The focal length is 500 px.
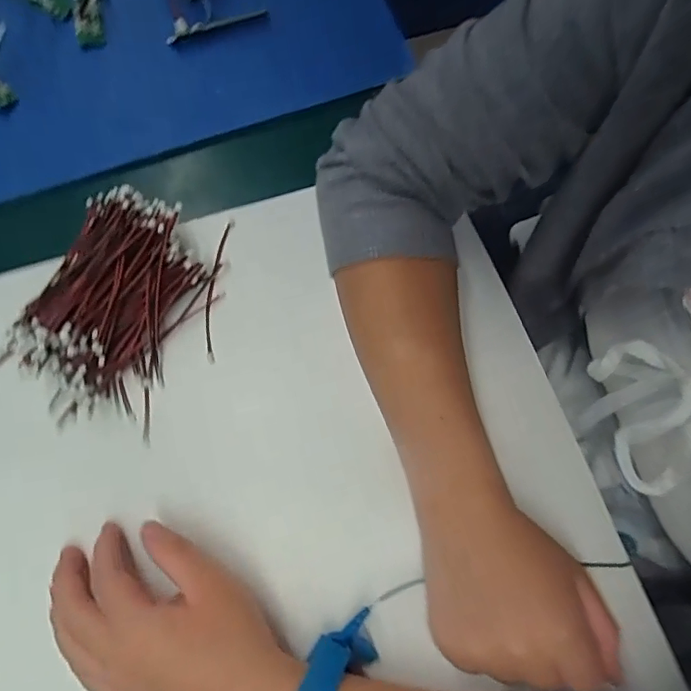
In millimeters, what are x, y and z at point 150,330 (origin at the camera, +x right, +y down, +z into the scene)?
(-132, -11, 339)

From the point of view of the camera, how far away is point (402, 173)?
11.11 inches

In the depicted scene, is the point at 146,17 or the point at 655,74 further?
the point at 146,17

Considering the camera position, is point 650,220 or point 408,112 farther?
point 408,112

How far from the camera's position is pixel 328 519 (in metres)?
0.344

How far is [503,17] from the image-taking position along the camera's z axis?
0.244 meters

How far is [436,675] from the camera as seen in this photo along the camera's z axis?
280 millimetres

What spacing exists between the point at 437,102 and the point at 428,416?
0.166m

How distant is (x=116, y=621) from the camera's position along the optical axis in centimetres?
25.5

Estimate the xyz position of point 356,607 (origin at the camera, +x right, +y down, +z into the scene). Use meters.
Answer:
(0.007, 0.162, 0.311)

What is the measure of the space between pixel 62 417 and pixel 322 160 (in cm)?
23.8

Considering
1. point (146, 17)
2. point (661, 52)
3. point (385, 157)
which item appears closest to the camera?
point (661, 52)

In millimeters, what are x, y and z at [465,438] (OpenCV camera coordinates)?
(65, 50, 274)

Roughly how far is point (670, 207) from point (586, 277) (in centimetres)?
7.4

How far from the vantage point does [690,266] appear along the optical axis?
21.2cm

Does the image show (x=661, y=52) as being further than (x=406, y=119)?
No

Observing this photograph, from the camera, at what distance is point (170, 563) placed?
27.5 centimetres

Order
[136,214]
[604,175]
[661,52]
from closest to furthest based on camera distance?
[661,52]
[604,175]
[136,214]

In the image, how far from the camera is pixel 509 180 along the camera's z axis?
287 mm

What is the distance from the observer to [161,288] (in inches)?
13.48

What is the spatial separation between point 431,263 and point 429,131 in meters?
0.073

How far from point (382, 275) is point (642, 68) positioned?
0.488 feet
